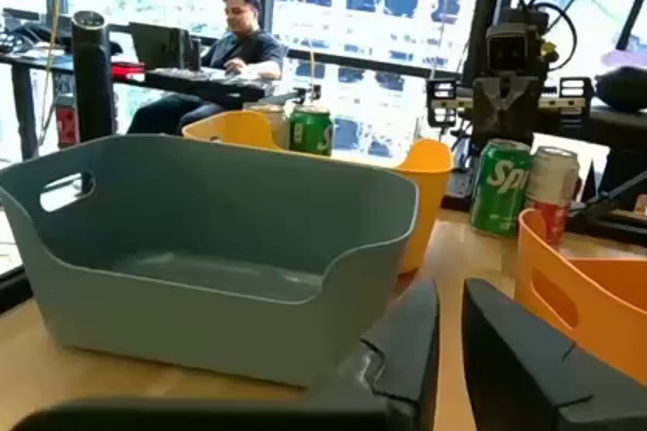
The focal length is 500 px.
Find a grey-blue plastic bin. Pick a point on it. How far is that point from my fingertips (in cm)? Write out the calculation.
Where the fingertips would meet: pixel (435, 303), depth ≈ 11.0 cm
Grey-blue plastic bin: pixel (214, 267), depth ≈ 47.8 cm
Ahead = object depth - fingertip depth = 47.8 - 11.0 = 36.8 cm
Right of the fingertips ≈ -17.6 cm
Down from the fingertips ≈ 3.0 cm
Total distance = √(ahead² + right² + down²) = √(36.8² + (-17.6)² + 3.0²) = 40.9 cm
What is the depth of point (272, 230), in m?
0.473
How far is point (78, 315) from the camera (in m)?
0.322
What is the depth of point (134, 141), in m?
0.445
